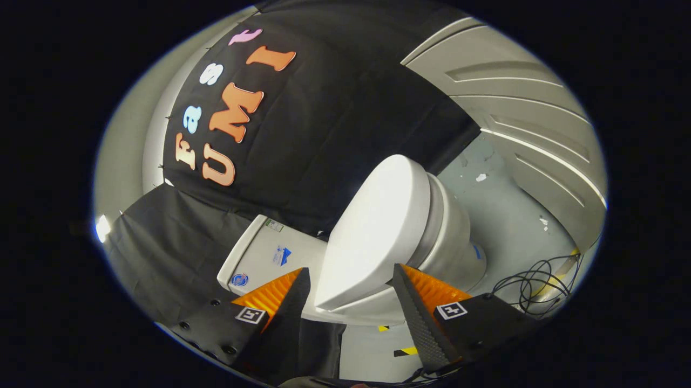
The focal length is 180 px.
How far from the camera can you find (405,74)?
68.2cm

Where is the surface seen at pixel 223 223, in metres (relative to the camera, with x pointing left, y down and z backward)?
(1.077, 0.223, -1.205)

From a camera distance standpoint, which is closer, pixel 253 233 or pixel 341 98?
pixel 253 233

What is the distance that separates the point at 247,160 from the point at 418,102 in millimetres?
1190

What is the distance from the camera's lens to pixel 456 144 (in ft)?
2.95

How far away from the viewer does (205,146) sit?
3.179 feet

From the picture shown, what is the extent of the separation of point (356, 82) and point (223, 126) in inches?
36.79

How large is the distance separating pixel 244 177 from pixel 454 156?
4.881ft

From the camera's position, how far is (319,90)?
0.78 metres

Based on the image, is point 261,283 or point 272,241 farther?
point 272,241

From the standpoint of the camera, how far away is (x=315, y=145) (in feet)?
3.30

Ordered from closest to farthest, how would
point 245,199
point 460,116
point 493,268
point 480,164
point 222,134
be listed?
point 493,268 < point 480,164 < point 460,116 < point 222,134 < point 245,199

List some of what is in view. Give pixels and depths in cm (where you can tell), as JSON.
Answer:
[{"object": "white lid", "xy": [377, 215]}, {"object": "pale panelled door", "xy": [540, 124]}, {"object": "grey floor", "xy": [501, 215], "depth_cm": 49.2}]

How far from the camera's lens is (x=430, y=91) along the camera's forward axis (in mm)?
729

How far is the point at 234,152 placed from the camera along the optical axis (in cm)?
102.6

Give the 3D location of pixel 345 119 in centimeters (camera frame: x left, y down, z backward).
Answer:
(2.9, -52.5, -89.2)

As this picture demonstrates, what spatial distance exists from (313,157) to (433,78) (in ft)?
2.96

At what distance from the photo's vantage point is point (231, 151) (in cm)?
101.9
